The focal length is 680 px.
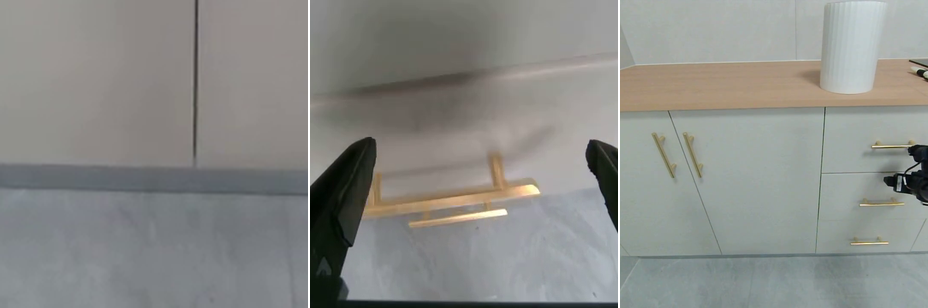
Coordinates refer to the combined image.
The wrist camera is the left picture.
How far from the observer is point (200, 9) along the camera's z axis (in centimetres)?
65.6

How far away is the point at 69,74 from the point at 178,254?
0.999 feet

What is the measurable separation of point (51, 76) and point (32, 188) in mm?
286

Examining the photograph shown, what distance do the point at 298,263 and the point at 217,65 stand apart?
31.7cm

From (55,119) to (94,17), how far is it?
6.26 inches

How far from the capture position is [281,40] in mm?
682

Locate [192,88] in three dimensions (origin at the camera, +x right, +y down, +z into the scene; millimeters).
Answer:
(42, -72, 740)

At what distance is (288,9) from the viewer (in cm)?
65.1

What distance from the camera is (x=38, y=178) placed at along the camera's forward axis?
952mm

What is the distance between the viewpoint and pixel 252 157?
826mm

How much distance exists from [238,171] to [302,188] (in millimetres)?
138

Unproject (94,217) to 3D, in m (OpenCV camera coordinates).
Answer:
(-0.081, 0.086, 0.949)

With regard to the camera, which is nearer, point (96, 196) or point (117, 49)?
point (117, 49)

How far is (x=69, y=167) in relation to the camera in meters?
0.929

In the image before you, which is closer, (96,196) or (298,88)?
(298,88)

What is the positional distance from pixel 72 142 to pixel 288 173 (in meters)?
0.300

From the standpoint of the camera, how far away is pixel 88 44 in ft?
2.287

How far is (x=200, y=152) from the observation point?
0.826 metres

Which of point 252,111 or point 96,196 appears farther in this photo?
point 96,196

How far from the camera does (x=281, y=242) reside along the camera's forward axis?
35.73 inches

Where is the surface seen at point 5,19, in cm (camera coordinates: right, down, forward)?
(-14.8, -13.4, 67.4)
